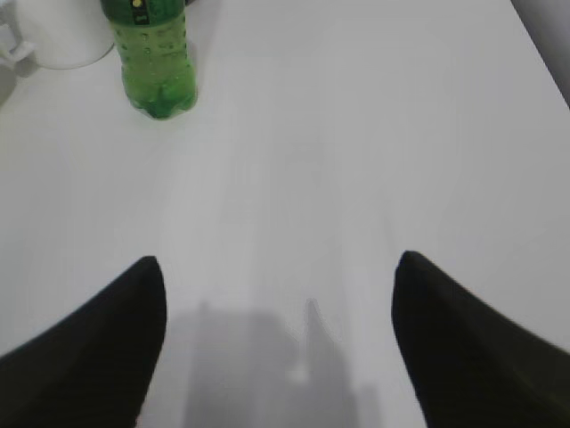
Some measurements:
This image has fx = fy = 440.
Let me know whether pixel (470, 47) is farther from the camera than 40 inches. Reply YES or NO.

NO

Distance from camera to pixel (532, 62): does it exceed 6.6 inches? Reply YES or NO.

YES

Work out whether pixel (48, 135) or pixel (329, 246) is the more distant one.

Pixel (48, 135)

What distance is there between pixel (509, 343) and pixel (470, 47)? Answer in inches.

Approx. 16.3 inches

